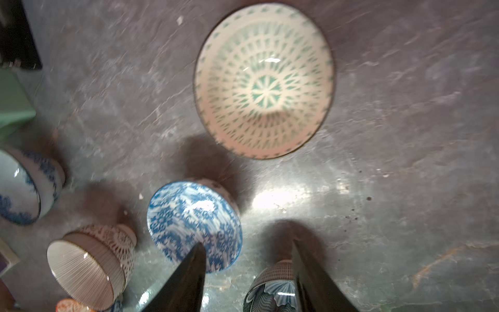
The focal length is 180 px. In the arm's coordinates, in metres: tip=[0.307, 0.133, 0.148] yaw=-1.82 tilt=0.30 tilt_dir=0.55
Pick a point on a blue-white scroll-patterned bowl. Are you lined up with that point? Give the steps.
Blue-white scroll-patterned bowl: pixel (193, 212)
Spot straight below the gripper: (270, 166)
Error right in the image ≈ -0.106 m
Error up in the image ≈ -0.068 m
Image right, in the arm's axes = (cos(yaw), sin(yaw)) = (cos(-1.82), sin(-1.82)) = (-0.247, -0.969)
Image up, in the arm's axes = (-sin(yaw), cos(yaw)) = (0.969, -0.247)
Move = error right × image right + error up × image up = -0.106 × (-0.247, -0.969) + (-0.068) × (0.969, -0.247) = (-0.040, 0.120) m
Target = tip + move = (0.307, 0.133) + (-0.040, 0.120) = (0.267, 0.253) m
Distance to move = √((-0.040)² + 0.120²) = 0.126 m
Lined up (within 0.02 m)? 0.126 ≥ 0.02, so no
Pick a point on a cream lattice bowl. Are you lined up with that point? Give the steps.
Cream lattice bowl: pixel (264, 77)
Spot straight below the gripper: (270, 166)
Error right in the image ≈ -0.010 m
Error up in the image ≈ 0.099 m
Image right, in the arm's axes = (cos(yaw), sin(yaw)) = (cos(-1.82), sin(-1.82)) = (-0.247, -0.969)
Image up, in the arm's axes = (-sin(yaw), cos(yaw)) = (0.969, -0.247)
Move = error right × image right + error up × image up = -0.010 × (-0.247, -0.969) + 0.099 × (0.969, -0.247) = (0.098, -0.015) m
Target = tip + move = (0.307, 0.133) + (0.098, -0.015) = (0.405, 0.118) m
Distance to move = √(0.098² + (-0.015)²) = 0.099 m
Lined up (within 0.02 m)? 0.099 ≥ 0.02, so no
